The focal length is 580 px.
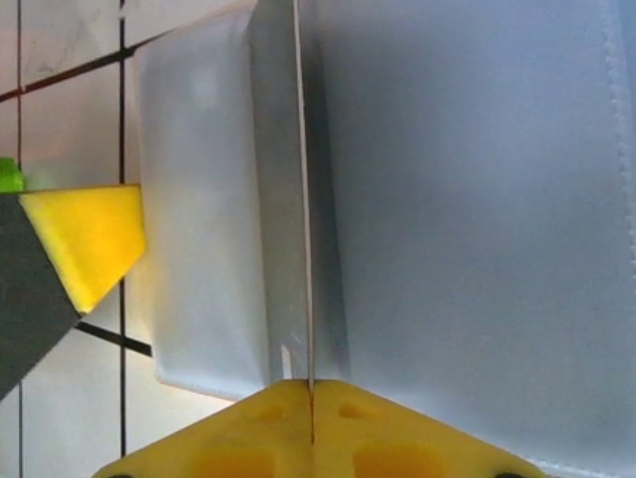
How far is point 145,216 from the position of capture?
0.548 feet

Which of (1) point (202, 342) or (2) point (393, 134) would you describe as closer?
(2) point (393, 134)

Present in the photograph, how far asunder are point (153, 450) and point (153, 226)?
101 millimetres

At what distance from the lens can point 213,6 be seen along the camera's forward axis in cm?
15.9

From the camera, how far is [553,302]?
9.2cm

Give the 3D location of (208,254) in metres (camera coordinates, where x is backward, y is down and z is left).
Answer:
(-0.146, 0.004, 0.028)

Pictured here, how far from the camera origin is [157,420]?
188 mm

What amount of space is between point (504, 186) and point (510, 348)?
0.026 metres

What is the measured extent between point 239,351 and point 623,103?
0.314 ft

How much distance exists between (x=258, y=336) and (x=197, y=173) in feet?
0.149

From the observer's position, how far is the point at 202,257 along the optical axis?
148mm

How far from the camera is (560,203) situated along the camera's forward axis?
90mm

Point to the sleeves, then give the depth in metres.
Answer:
(519, 182), 0.094 metres

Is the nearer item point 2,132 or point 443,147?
point 443,147

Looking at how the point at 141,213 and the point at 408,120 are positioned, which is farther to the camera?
the point at 141,213

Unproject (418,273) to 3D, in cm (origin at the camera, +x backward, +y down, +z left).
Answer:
(-10.8, 0.6, -1.8)

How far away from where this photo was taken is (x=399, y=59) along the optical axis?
108 mm

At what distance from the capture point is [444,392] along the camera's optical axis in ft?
0.347
